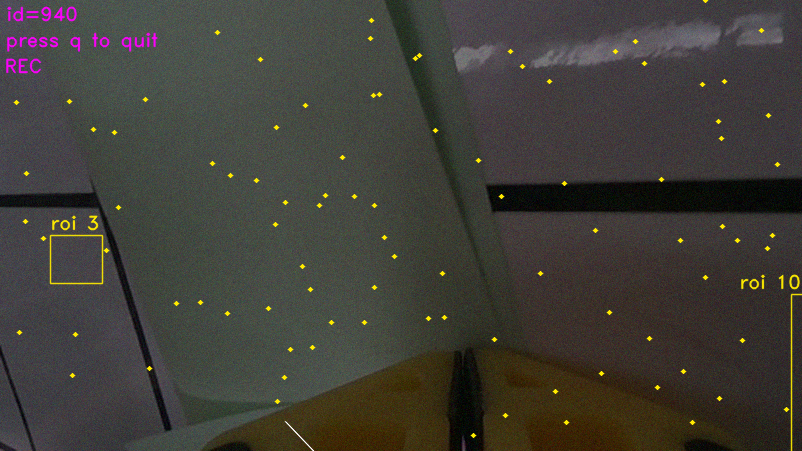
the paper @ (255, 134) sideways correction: 1.5 in left.
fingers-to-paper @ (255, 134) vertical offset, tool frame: 1.1 in up.
